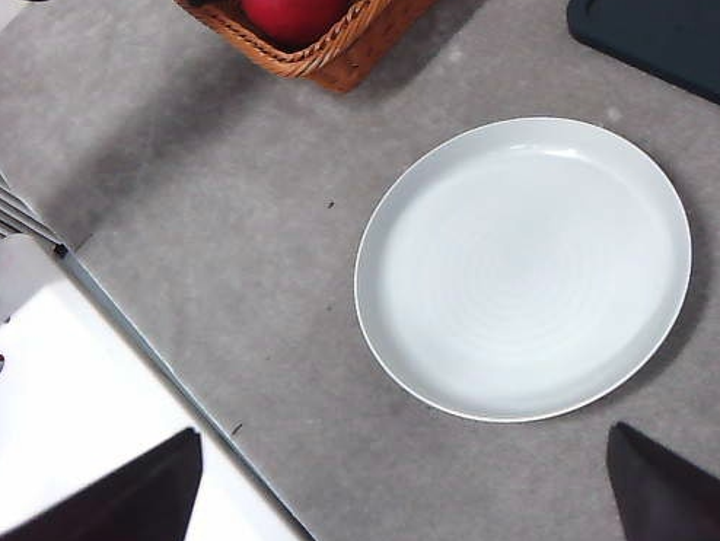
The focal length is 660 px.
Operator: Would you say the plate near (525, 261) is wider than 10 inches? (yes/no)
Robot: No
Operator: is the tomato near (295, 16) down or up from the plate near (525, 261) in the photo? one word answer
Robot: Up
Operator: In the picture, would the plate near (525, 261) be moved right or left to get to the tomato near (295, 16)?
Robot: Left
